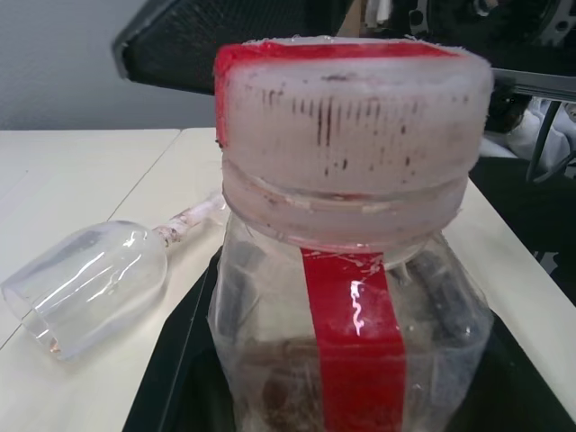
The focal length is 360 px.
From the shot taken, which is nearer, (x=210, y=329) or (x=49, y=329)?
(x=210, y=329)

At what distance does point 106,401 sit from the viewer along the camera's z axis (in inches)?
8.10

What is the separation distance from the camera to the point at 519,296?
250 mm

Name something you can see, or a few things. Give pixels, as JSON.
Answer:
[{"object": "wine glass", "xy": [91, 288]}]

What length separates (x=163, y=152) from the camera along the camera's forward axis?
498 mm

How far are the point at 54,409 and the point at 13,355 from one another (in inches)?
2.28

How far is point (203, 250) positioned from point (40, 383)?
14.3 cm

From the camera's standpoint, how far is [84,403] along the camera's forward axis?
205 millimetres

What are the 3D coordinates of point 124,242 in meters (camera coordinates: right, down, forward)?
(-0.112, 0.017, 0.241)

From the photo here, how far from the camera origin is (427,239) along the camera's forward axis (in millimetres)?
63

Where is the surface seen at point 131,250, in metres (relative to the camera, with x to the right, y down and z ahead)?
(-0.107, 0.022, 0.241)

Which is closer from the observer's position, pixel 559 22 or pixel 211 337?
pixel 211 337

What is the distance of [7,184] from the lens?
44.0cm

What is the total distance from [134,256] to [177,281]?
0.051m

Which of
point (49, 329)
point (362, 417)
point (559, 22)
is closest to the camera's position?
point (362, 417)

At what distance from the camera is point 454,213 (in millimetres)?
63

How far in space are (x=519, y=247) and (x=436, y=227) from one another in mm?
288

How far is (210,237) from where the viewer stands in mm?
320
